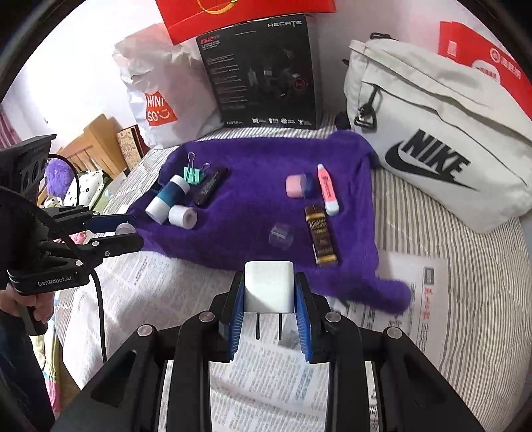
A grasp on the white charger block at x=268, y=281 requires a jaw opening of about 2.6 cm.
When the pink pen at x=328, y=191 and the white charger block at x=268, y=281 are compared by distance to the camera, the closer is the white charger block.
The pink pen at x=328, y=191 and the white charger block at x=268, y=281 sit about 17.9 cm from each other.
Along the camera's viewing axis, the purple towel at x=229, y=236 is 25.2 cm out.
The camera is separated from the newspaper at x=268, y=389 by 14.6 cm.
